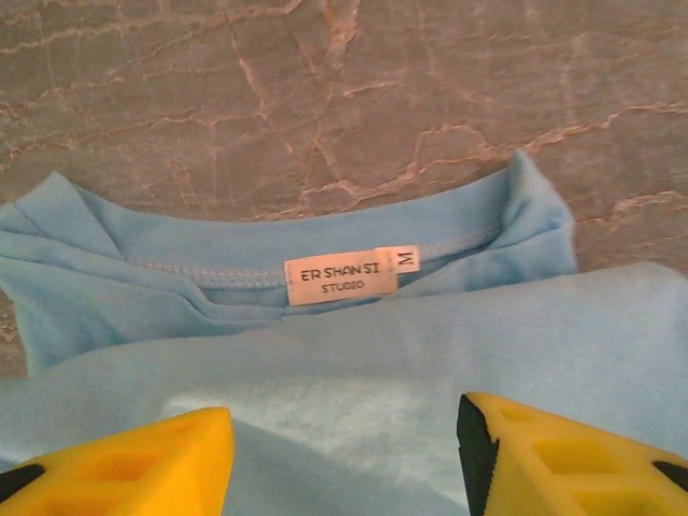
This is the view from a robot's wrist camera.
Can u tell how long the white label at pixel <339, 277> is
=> 4.0 centimetres
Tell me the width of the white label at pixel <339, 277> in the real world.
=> 1.6 centimetres
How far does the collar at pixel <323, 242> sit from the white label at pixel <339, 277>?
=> 1.4 centimetres
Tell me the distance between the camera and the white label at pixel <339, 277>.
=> 15.3 centimetres
